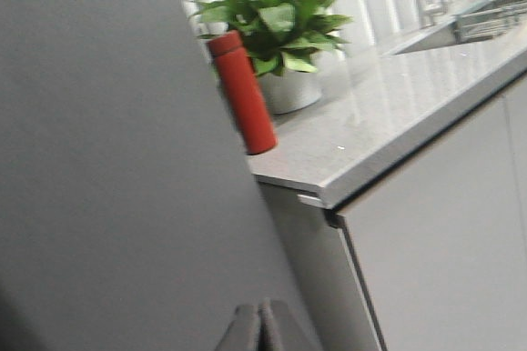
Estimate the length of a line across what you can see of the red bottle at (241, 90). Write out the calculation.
Real span: about 23.9 cm
Endpoints: (222, 36), (264, 152)
Apparent span = sqrt((264 - 222)^2 + (152 - 36)^2) = 123 px
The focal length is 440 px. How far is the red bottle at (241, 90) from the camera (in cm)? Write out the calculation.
Depth = focal length * real span / apparent span = 440 * 23.9 / 123 = 85.5 cm
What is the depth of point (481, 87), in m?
0.850
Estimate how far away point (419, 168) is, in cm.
79.7
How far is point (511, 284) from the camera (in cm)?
106.9
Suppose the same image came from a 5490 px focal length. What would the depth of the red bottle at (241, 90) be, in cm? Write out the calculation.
Depth = focal length * real span / apparent span = 5490 * 23.9 / 123 = 1066.8 cm
